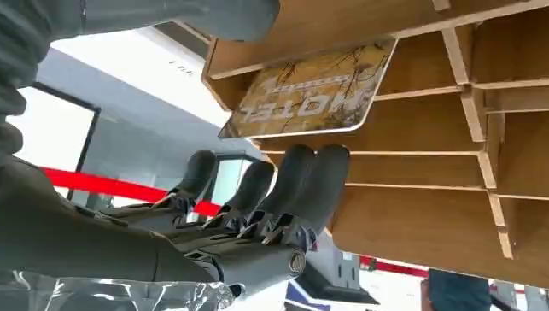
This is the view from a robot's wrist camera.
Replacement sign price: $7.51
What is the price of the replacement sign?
The replacement sign costs $7.51.
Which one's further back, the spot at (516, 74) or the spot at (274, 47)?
the spot at (274, 47)
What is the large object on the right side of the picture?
A wooden shelf with compartments.
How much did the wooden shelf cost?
Can't tell from the photo.
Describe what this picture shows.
A dark robotic hand with several fingers is near a wooden shelf unit with compartments and a sign with lettering on it, inside a bright room.
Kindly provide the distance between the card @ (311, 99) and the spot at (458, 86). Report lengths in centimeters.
4.7 centimetres
